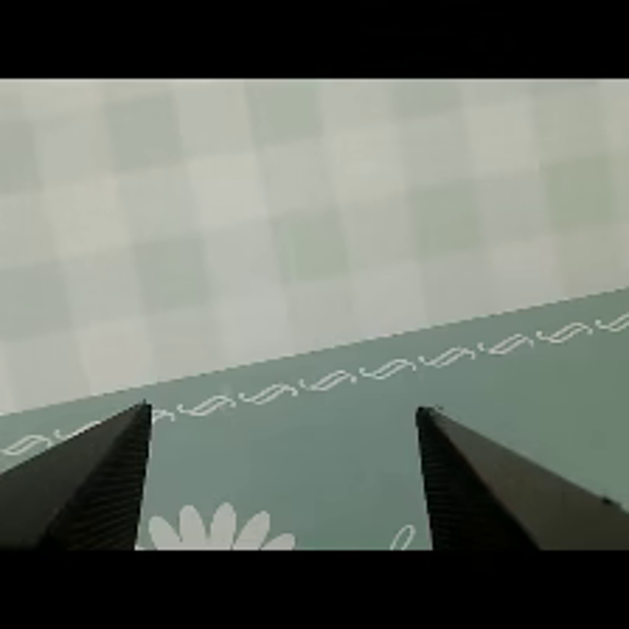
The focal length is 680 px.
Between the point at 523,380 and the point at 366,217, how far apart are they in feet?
0.427

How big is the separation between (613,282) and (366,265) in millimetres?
143

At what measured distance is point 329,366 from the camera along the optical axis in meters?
0.381

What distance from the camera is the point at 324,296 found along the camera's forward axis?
1.240 ft

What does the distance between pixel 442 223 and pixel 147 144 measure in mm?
169

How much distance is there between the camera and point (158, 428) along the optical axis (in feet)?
1.232

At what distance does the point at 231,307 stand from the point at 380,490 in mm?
135

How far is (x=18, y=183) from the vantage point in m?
0.364

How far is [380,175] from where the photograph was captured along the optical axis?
376 mm

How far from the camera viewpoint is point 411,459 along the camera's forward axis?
0.386 m

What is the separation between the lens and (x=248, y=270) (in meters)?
0.375

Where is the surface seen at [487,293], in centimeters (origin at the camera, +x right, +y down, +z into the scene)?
(11.0, -1.8, 38.3)

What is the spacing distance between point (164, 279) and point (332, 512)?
163mm

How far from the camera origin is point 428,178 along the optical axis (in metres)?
0.377

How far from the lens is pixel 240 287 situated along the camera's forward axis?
37.5 cm

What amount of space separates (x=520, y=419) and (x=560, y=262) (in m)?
0.093

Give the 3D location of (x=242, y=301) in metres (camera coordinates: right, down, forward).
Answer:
(-0.028, -0.013, 0.376)

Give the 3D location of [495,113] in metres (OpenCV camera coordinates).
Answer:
(0.113, -0.119, 0.377)
